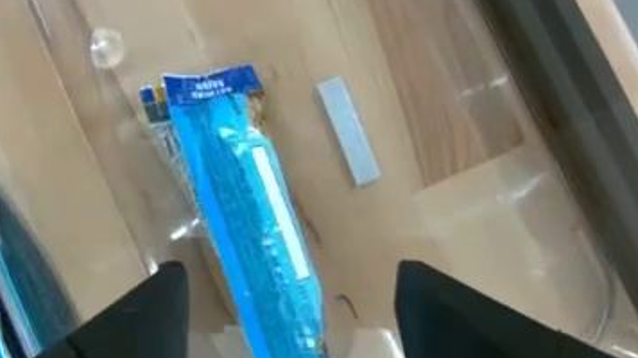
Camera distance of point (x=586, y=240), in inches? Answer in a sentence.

Along the camera's viewing axis, point (x=586, y=240) is 8.4 inches out.

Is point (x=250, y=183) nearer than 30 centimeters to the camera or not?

yes

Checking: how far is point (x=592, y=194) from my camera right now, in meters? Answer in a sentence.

Looking through the camera, point (x=592, y=194) is about 0.211 meters away.

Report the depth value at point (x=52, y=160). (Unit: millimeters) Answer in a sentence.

In this image, the depth of point (x=52, y=160) is roughly 208 millimeters.

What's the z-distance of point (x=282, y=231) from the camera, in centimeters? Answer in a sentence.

The estimated depth of point (x=282, y=231) from the camera is 18.7 centimeters.

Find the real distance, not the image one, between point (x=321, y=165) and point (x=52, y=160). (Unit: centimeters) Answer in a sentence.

The 3D distance between point (x=321, y=165) and point (x=52, y=160) comes to 10.0 centimeters.

